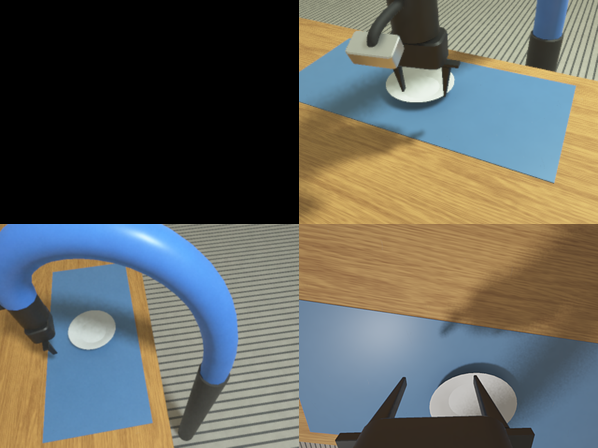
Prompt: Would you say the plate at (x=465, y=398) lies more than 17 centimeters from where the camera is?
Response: yes

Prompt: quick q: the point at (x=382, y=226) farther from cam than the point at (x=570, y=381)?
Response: no

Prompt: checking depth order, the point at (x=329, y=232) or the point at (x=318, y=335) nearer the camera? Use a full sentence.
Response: In this photo, of the point at (x=329, y=232) and the point at (x=318, y=335), the one closer to the camera is the point at (x=329, y=232).

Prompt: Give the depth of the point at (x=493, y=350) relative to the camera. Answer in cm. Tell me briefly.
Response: The depth of the point at (x=493, y=350) is 23.9 centimeters.

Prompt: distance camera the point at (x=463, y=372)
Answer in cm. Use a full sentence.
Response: The estimated depth of the point at (x=463, y=372) from the camera is 25.6 centimeters.

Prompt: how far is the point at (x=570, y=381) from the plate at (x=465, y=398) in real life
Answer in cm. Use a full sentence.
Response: The straight-line distance between the plate at (x=465, y=398) and the point at (x=570, y=381) is 18.8 centimeters.

